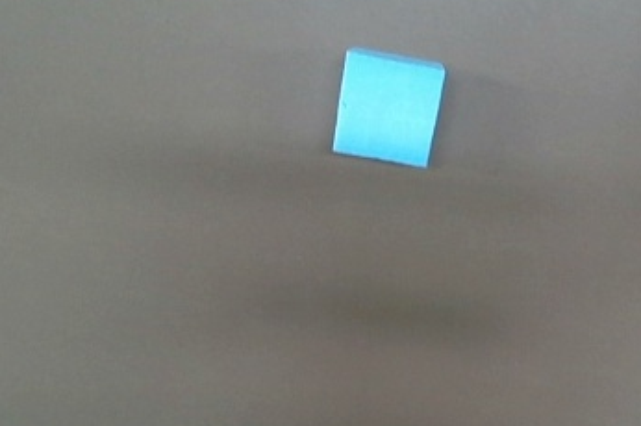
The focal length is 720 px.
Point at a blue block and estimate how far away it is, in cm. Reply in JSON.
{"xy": [388, 108], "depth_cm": 44.0}
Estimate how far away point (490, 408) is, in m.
0.55
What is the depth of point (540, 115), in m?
0.48
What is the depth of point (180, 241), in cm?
50.7
